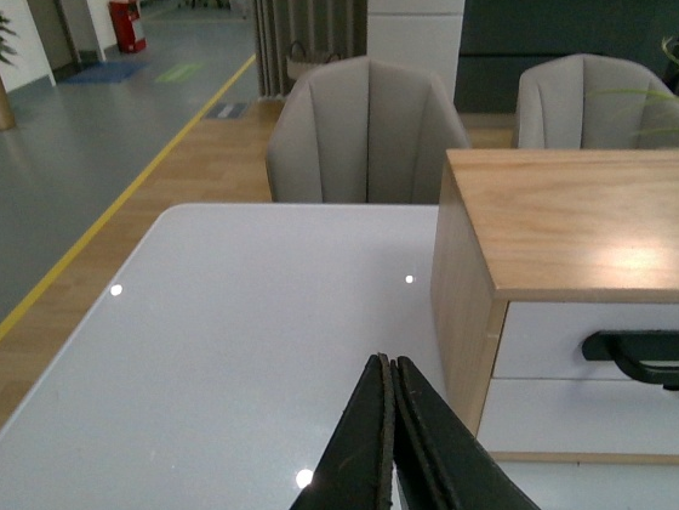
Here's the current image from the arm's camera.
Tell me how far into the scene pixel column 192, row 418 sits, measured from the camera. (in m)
0.515 metres
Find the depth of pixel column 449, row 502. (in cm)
6.2 centimetres
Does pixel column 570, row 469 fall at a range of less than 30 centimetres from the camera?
no
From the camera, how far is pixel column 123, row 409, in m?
0.527 metres
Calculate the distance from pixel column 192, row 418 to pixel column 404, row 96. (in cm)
86.3 centimetres
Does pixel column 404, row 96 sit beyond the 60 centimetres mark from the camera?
yes
